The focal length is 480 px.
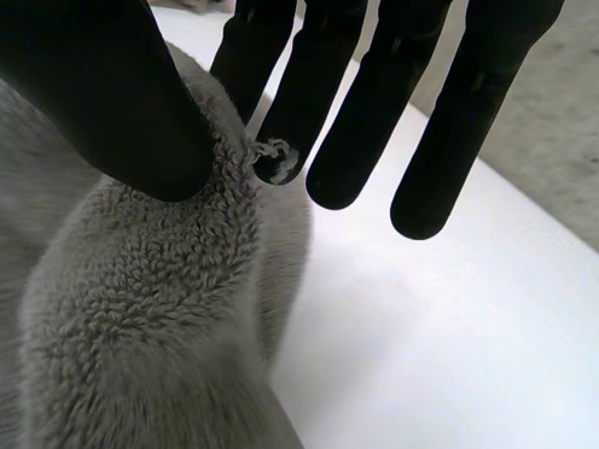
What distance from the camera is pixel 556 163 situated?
579 mm

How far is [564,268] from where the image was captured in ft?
1.664

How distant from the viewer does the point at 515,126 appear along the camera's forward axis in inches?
23.56

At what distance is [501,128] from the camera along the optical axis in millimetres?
609

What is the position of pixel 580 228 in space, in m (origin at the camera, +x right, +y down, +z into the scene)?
(0.331, 0.005, 0.578)

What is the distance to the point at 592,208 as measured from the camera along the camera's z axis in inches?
22.30

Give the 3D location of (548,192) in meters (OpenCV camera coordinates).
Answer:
(0.302, -0.039, 0.592)

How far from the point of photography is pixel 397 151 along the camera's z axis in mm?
536

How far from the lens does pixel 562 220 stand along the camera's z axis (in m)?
0.588

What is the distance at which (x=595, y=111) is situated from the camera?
542 millimetres

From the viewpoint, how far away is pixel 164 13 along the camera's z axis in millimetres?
507
